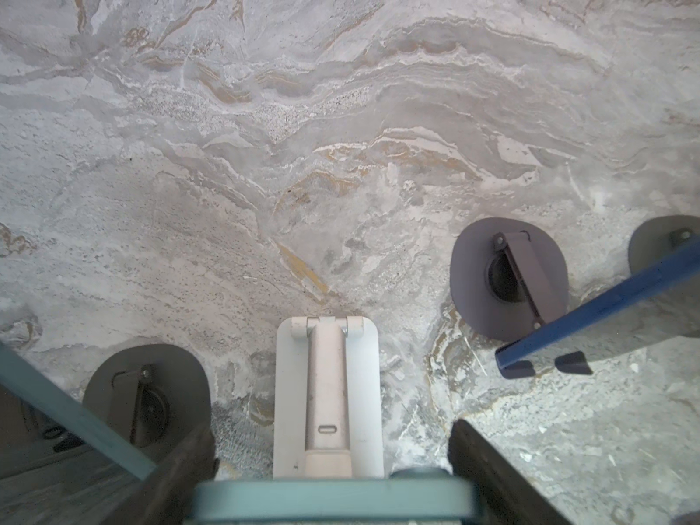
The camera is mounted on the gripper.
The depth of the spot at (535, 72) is 258 mm.
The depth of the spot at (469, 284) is 213 mm.
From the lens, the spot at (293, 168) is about 224 mm away.
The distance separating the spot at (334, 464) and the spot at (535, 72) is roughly 309 mm.
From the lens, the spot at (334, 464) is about 129 mm away.
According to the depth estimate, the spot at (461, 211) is 225 mm from the camera.
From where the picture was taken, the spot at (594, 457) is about 194 mm away.
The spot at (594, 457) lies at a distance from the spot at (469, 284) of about 125 mm.
